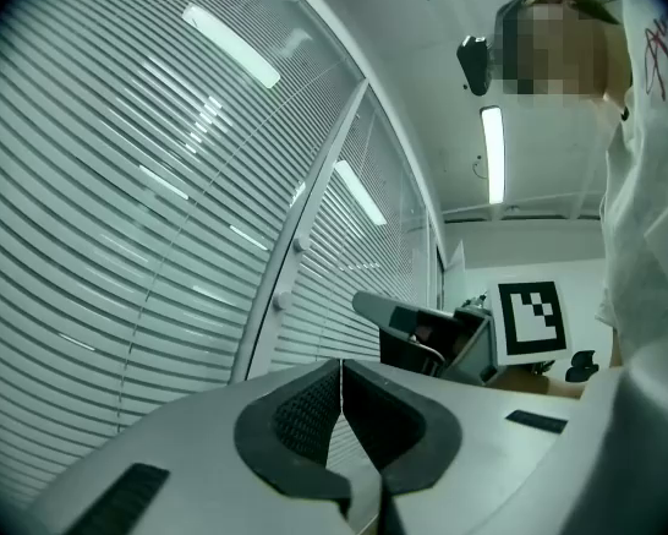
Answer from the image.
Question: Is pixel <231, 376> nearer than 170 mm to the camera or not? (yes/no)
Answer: no

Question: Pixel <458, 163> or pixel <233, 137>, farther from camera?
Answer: pixel <458, 163>

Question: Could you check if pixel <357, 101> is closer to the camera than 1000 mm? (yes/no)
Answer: yes

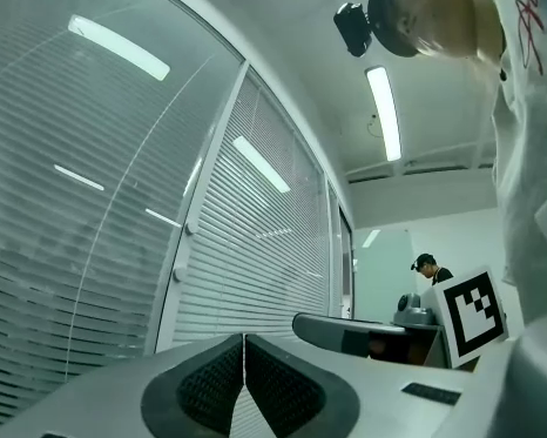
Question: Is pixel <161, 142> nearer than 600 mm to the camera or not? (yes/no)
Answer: yes

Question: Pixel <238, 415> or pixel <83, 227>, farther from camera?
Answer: pixel <238, 415>

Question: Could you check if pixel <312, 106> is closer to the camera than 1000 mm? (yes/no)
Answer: no

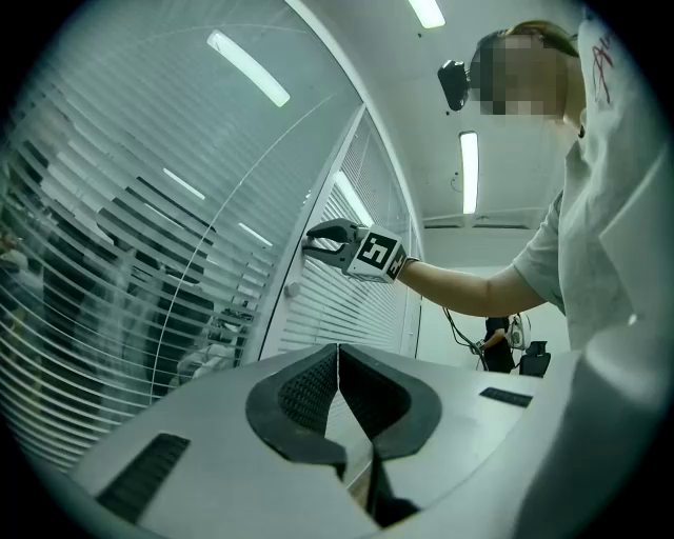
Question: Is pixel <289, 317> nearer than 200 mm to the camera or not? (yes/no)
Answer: no

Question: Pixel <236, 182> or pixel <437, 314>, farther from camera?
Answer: pixel <437, 314>

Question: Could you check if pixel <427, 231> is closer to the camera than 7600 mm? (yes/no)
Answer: yes

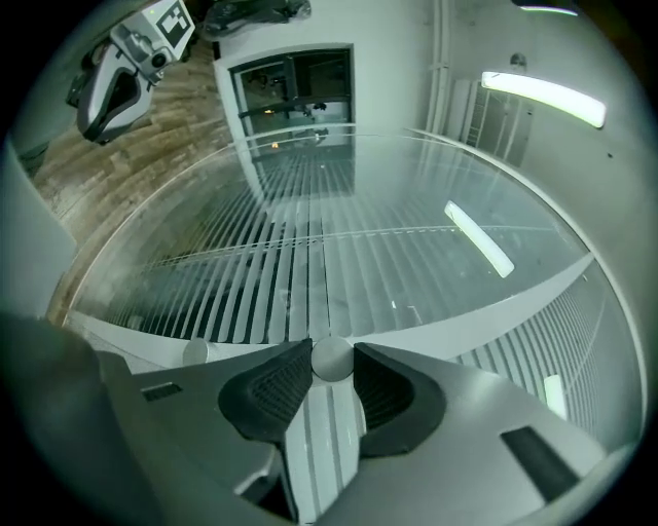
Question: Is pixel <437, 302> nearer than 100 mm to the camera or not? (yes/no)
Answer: no

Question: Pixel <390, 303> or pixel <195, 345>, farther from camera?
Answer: pixel <390, 303>

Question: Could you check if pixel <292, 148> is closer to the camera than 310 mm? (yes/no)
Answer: no

